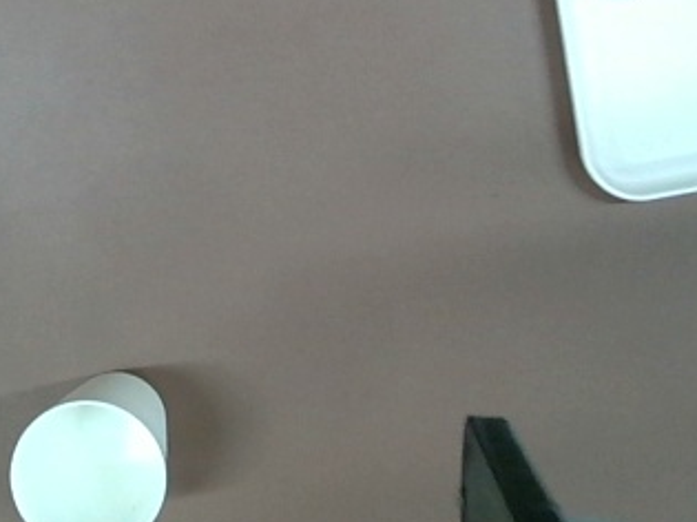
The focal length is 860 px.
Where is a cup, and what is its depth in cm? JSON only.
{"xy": [87, 476], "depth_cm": 42.1}
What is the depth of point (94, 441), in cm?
42.1
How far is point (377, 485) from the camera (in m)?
0.501
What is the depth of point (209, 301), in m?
0.499
